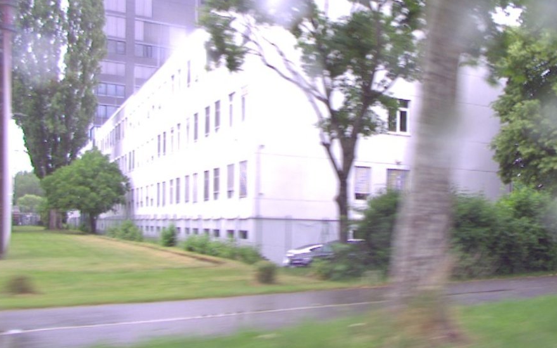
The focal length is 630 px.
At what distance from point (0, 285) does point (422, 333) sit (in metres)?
9.35

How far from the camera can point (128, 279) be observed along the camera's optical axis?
14.9 m

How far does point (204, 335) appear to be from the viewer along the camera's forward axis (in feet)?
26.3

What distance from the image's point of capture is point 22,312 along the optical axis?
10448 millimetres

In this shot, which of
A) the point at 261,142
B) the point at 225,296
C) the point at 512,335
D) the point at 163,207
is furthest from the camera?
the point at 163,207

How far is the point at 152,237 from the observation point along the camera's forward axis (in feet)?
125

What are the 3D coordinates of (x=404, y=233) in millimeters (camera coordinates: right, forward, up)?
(1591, 7777, -714)

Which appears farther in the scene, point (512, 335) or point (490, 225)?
point (490, 225)

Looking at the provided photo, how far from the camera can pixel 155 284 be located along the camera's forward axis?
14279mm

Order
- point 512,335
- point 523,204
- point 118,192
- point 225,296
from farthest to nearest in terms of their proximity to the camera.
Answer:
point 118,192 → point 523,204 → point 225,296 → point 512,335

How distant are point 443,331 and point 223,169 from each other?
30.3 m

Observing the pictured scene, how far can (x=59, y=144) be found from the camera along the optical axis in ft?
237

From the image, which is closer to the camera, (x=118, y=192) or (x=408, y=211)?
(x=408, y=211)

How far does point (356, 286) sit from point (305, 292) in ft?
6.38

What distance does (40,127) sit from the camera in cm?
7193

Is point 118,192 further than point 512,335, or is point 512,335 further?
point 118,192

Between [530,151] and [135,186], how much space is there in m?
43.3

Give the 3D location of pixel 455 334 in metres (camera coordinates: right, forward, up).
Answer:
(2.23, 7.56, -1.93)

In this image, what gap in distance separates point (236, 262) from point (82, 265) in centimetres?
471

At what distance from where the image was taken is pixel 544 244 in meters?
21.2

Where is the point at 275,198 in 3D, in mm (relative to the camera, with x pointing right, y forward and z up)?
(-66, 32747, -1212)

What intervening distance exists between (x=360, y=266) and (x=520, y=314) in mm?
6954

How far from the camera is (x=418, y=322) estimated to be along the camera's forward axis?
23.6 feet
